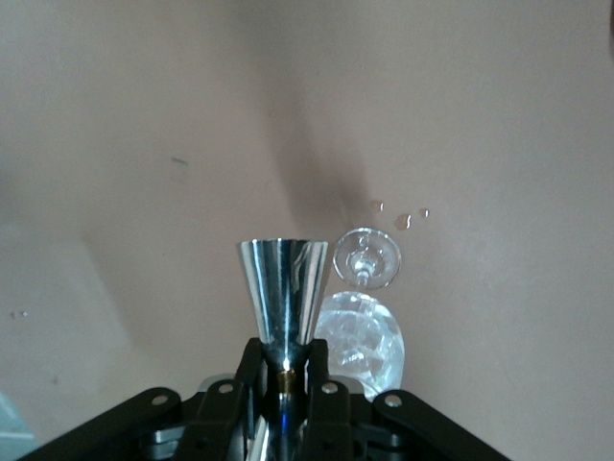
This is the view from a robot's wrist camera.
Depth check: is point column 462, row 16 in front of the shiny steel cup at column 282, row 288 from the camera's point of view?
no

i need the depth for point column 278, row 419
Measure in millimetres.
About 135 mm from the camera.

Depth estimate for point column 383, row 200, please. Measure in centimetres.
Roughly 35.6 cm.

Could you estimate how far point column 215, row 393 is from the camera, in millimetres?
116 mm or so.

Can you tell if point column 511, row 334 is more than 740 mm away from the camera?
no

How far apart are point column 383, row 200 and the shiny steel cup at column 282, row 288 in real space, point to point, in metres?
Looks like 0.242 m.

